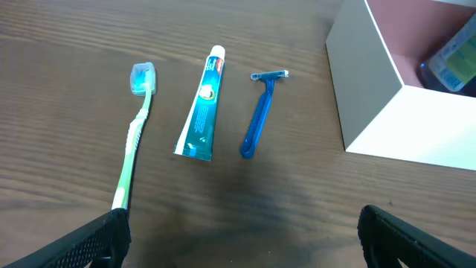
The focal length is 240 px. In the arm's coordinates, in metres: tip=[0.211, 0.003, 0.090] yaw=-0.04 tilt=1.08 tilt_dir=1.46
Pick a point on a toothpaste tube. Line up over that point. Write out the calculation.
Toothpaste tube: pixel (194, 145)
Going straight down, the gripper lands at: (219, 260)
Offset right in the picture ≈ -0.029 m
Offset up in the picture ≈ 0.092 m
Picture right, in the arm's axes = (cos(yaw), sin(yaw)) = (cos(-0.04), sin(-0.04)) = (0.999, -0.040)
Picture up, in the arm's axes = (-sin(yaw), cos(yaw)) = (0.040, 0.999)
Move = offset right × picture right + offset up × picture up = -0.029 × (0.999, -0.040) + 0.092 × (0.040, 0.999) = (-0.025, 0.093) m
New position = tip + move = (0.211, 0.003) + (-0.025, 0.093) = (0.186, 0.096) m
Length of the move = √((-0.025)² + 0.093²) = 0.096 m
Lined up before moving (within 0.02 m)? 0.096 ≥ 0.02, so no
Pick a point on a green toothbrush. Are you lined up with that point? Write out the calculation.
Green toothbrush: pixel (143, 74)
Going straight down, the gripper lands at: (219, 260)
Offset right in the picture ≈ -0.092 m
Offset up in the picture ≈ 0.173 m
Picture right, in the arm's axes = (cos(yaw), sin(yaw)) = (cos(-0.04), sin(-0.04)) = (0.999, -0.040)
Picture up, in the arm's axes = (-sin(yaw), cos(yaw)) = (0.040, 0.999)
Move = offset right × picture right + offset up × picture up = -0.092 × (0.999, -0.040) + 0.173 × (0.040, 0.999) = (-0.085, 0.177) m
New position = tip + move = (0.211, 0.003) + (-0.085, 0.177) = (0.126, 0.180) m
Length of the move = √((-0.085)² + 0.177²) = 0.196 m
Lined up (within 0.02 m)? 0.196 ≥ 0.02, so no
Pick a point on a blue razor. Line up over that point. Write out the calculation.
Blue razor: pixel (268, 77)
Going straight down, the gripper lands at: (219, 260)
Offset right in the picture ≈ 0.046 m
Offset up in the picture ≈ 0.194 m
Picture right, in the arm's axes = (cos(yaw), sin(yaw)) = (cos(-0.04), sin(-0.04)) = (0.999, -0.040)
Picture up, in the arm's axes = (-sin(yaw), cos(yaw)) = (0.040, 0.999)
Move = offset right × picture right + offset up × picture up = 0.046 × (0.999, -0.040) + 0.194 × (0.040, 0.999) = (0.054, 0.192) m
New position = tip + move = (0.211, 0.003) + (0.054, 0.192) = (0.265, 0.195) m
Length of the move = √(0.054² + 0.192²) = 0.199 m
Lined up before moving (within 0.02 m)? 0.199 ≥ 0.02, so no
